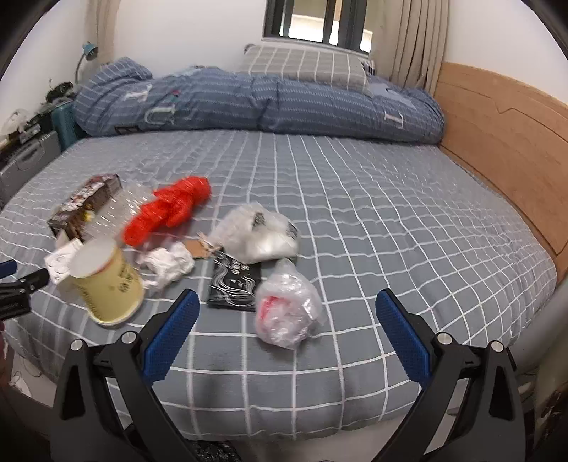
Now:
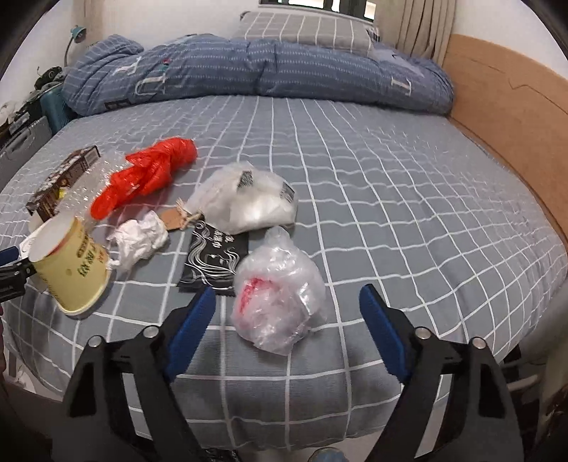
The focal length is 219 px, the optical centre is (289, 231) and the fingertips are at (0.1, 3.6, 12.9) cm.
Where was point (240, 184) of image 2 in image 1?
[255, 224]
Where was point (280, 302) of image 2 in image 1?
[290, 314]
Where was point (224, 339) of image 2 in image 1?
[246, 343]
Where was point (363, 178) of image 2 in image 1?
[355, 215]
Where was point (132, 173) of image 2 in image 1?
[159, 207]
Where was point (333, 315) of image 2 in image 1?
[328, 326]
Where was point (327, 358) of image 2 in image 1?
[324, 358]
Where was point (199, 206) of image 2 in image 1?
[220, 240]
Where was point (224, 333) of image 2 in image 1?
[246, 339]
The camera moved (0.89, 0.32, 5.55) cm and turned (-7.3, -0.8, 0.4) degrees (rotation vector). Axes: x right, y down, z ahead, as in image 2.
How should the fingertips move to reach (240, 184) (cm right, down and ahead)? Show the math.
In image 1: (255, 224)
Lens distortion: small
With the camera's turn undone = (255, 224) rotated by (7.3, 0.8, -0.4) degrees = (258, 196)
Disparity in x = 258 − 240 = 18 px
Pixels from centre = 258 − 289 = -31 px
Depth = (focal length × move right − pixels from centre × move ahead) / disparity = (219 × 0.89 − (-31) × 5.55) / 18 = (194.91 − (-172.05)) / 18 = 366.96 / 18 = 20.4 cm
Right of the camera ≈ -4.7 cm
Down from the camera ≈ -4.5 cm
From the fingertips = (right, down, depth) − fingertips = (-4.7, -4.5, 20.4) − (0.1, 3.6, 12.9) = (-4.8, -8.1, 7.5) cm
Is that point where the fingertips would close? no
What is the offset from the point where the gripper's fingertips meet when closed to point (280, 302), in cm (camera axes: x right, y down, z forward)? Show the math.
In image 1: (290, 314)
Lens distortion: too large to triangulate
Depth ≈ 11.7 cm
Right of the camera = (x − centre x) × depth / focal length = (280 − 289) × 11.7 / 219 = -0.5 cm
Down from the camera = (y − centre y) × depth / focal length = (302 − 231) × 11.7 / 219 = 3.8 cm
From the fingertips = (right, down, depth) − fingertips = (-0.5, 3.8, 11.7) − (0.1, 3.6, 12.9) = (-0.6, 0.2, -1.2) cm
Is that point where the fingertips would close? yes
